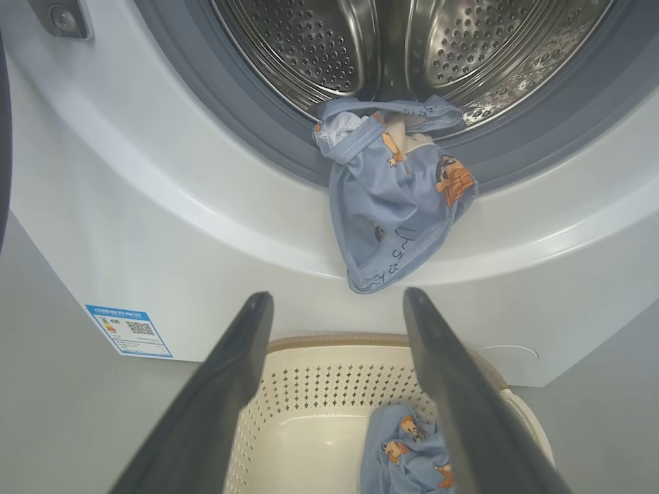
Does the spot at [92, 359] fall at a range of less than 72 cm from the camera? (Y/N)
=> Y
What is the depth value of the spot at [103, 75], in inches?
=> The spot at [103, 75] sits about 7.6 in away.
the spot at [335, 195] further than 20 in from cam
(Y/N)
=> N
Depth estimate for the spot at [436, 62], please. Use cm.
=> I'd estimate 43.6 cm.
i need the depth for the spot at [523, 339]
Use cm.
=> It's about 35.1 cm away.
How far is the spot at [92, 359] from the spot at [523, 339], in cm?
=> About 50.3 cm apart.
